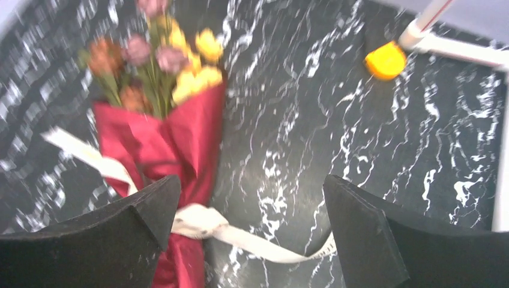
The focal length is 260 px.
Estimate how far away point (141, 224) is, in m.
0.098
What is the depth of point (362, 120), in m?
0.437
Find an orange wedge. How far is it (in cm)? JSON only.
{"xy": [385, 60], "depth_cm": 44.1}
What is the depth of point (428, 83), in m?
0.449
